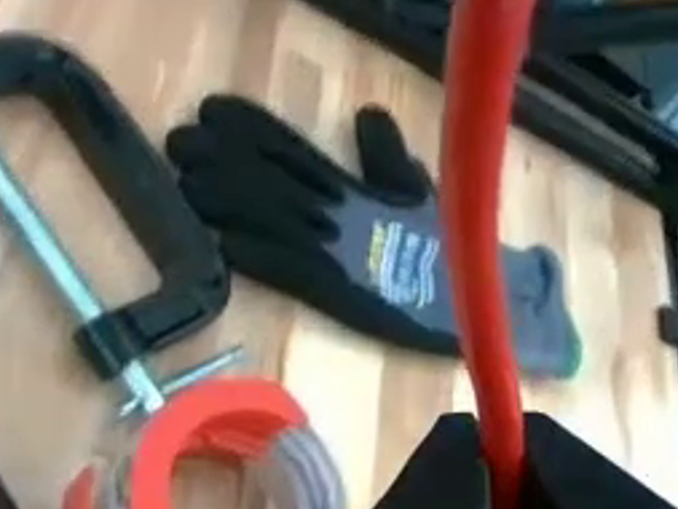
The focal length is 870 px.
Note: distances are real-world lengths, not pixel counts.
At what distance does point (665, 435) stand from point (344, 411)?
0.236 metres

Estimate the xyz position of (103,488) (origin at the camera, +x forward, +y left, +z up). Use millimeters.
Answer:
(286, 77, -77)

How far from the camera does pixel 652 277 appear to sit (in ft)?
1.944

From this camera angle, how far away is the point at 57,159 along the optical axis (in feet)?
1.260

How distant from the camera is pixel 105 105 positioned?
39.3cm

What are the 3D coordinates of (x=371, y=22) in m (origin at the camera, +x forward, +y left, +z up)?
(0.528, -0.020, 0.138)

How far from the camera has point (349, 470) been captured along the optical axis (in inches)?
15.19

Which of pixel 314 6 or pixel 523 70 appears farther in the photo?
pixel 523 70

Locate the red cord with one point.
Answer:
(486, 162)

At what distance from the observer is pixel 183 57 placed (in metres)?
0.451

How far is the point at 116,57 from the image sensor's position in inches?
16.84

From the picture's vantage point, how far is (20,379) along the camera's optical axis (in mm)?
329

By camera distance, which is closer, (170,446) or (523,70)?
(170,446)

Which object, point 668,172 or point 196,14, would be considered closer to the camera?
point 196,14

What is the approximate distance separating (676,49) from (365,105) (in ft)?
1.714

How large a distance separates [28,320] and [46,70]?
114 millimetres

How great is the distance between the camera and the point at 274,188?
0.413 m

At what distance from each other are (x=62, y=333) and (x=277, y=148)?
13.7 centimetres
